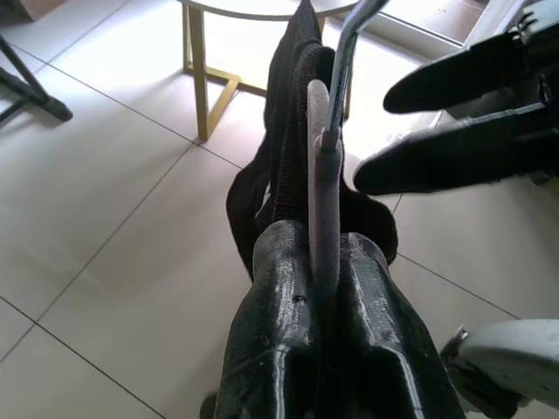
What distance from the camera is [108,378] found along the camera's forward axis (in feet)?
2.25

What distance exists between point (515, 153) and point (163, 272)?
30.66 inches

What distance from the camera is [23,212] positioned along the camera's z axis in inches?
33.35

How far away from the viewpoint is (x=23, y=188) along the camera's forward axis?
86.9 centimetres

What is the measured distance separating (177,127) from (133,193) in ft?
0.70

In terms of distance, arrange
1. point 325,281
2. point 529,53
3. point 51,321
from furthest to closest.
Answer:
point 51,321
point 529,53
point 325,281

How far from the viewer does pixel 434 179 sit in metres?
0.14

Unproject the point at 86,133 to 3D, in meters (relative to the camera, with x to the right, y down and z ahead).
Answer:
(-0.520, -0.203, 0.935)

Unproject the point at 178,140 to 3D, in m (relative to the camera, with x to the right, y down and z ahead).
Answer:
(-0.272, -0.179, 0.929)

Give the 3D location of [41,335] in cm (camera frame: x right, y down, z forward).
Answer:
(-49.5, 26.1, 72.1)

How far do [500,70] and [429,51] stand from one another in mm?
1127

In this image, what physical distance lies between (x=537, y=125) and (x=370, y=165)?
0.06m

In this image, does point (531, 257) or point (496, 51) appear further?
point (531, 257)

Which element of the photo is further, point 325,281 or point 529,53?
point 529,53

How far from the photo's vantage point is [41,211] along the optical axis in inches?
33.41

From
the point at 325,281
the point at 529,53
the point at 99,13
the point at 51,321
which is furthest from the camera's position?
the point at 99,13

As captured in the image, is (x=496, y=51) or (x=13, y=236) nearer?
(x=496, y=51)

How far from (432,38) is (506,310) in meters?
0.82

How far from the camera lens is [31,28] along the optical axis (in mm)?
1107

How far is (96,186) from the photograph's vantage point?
2.872 ft

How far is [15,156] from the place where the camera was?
0.90 meters

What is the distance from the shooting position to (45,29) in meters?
1.11

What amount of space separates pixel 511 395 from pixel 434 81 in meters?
0.36
